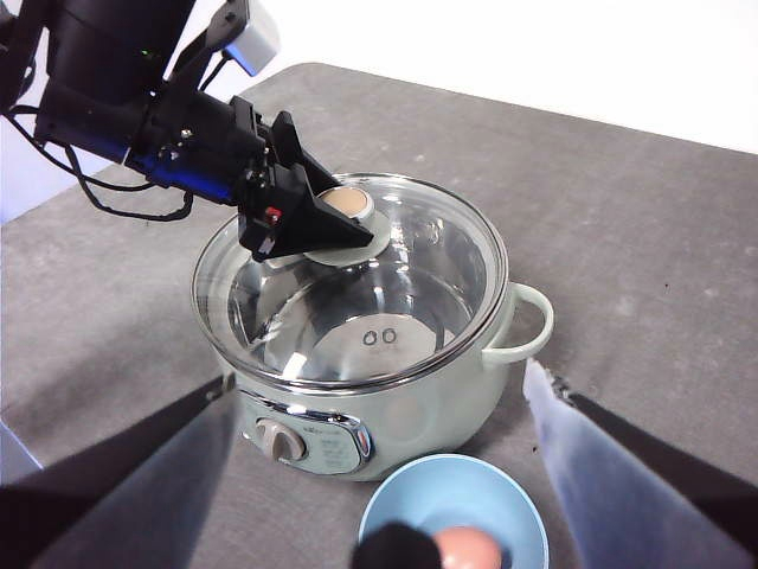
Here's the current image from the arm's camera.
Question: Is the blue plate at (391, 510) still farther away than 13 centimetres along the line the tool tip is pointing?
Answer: Yep

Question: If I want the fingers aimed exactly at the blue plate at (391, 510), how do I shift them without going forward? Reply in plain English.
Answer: Relative to where the gripper currently aims, the blue plate at (391, 510) lies 0.3 centimetres right and 21.8 centimetres down.

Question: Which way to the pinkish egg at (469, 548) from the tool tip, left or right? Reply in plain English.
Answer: The pinkish egg at (469, 548) is positioned to the gripper's right.

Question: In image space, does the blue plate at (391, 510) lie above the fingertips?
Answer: Nope.

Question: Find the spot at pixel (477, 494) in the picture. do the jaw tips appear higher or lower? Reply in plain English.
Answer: In the picture, the jaw tips appear higher than the spot at pixel (477, 494).

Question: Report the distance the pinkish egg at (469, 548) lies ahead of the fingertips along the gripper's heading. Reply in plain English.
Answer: The forward offset of the pinkish egg at (469, 548) from the gripper's fingertips along the gripper's pointing direction is 15.0 centimetres.

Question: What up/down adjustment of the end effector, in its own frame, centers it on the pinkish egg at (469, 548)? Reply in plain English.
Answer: The up/down move of the end effector in its own frame that lines it up with the pinkish egg at (469, 548) is 21.8 centimetres down.

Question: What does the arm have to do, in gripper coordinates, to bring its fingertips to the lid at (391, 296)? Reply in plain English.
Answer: In the gripper frame, the offset from the fingertips to the lid at (391, 296) is 0.4 centimetres right, 12.6 centimetres down and 35.8 centimetres forward.

